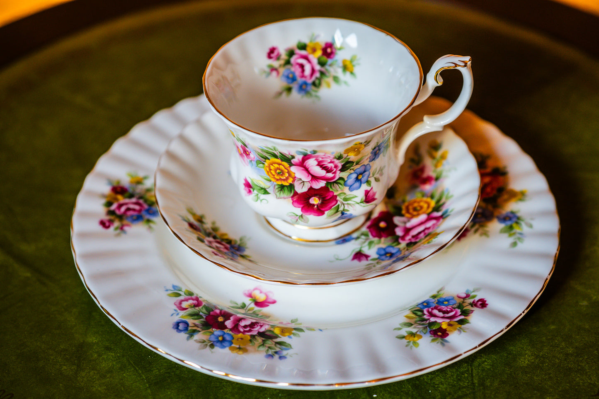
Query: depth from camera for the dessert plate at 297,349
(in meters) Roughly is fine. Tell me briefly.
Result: The estimated depth of the dessert plate at 297,349 from the camera is 0.25 meters.
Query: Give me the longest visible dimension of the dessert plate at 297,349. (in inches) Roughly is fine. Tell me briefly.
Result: Tip to tip, the dessert plate at 297,349 measures about 7 inches.
